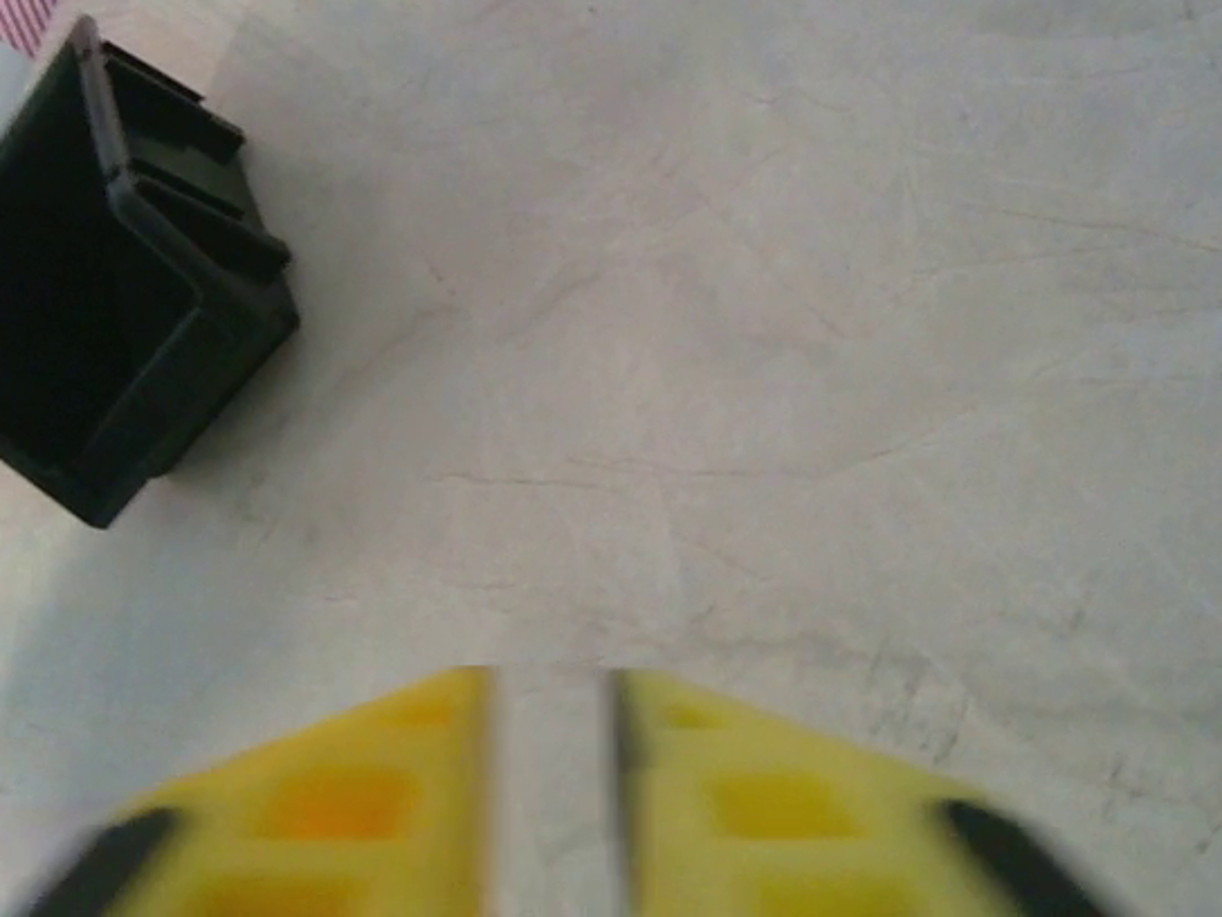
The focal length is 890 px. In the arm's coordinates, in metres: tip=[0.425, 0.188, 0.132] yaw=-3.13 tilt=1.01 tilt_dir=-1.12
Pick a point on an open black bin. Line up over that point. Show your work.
Open black bin: at (102, 288)
Spot straight below the gripper: (878, 734)
Gap right in the picture: about -0.346 m
Gap up in the picture: about 0.218 m
Picture right, in the arm's axes = (cos(yaw), sin(yaw)) = (cos(-3.13), sin(-3.13)) = (-1.000, -0.012)
Picture up, in the arm's axes = (-sin(yaw), cos(yaw)) = (0.012, -1.000)
Move = gap right * picture right + gap up * picture up = -0.346 * (-1.000, -0.012) + 0.218 * (0.012, -1.000) = (0.349, -0.214) m
Target = tip + move = (0.425, 0.188) + (0.349, -0.214) = (0.774, -0.026) m
Length of the move = sqrt(0.349^2 + (-0.214)^2) = 0.409 m
Lined up before moving (within 0.02 m)? 0.409 >= 0.02, so no
